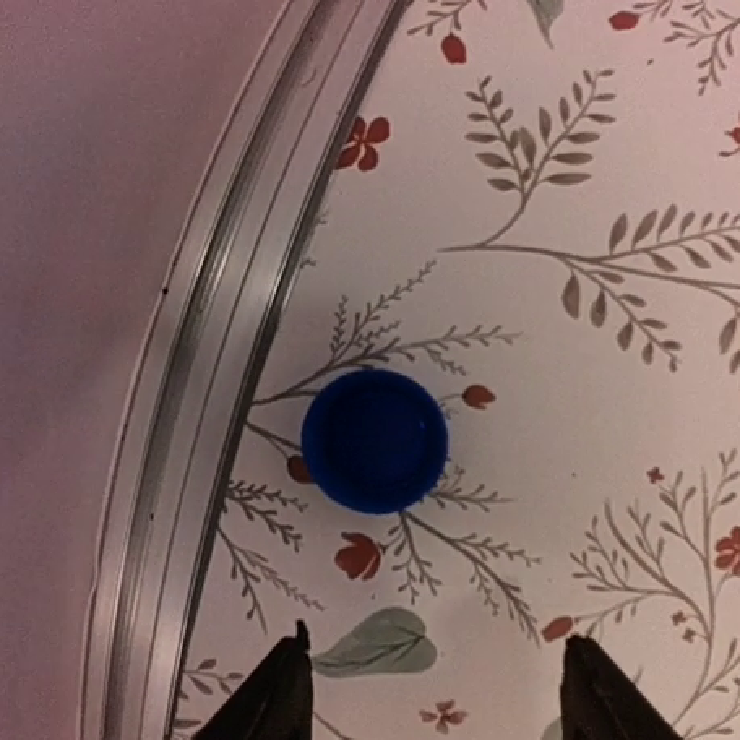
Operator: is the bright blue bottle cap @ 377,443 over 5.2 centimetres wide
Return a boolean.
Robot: false
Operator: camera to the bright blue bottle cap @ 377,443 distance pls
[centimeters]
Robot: about 11.8 centimetres
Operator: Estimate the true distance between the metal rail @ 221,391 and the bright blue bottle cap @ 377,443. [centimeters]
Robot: about 4.4 centimetres
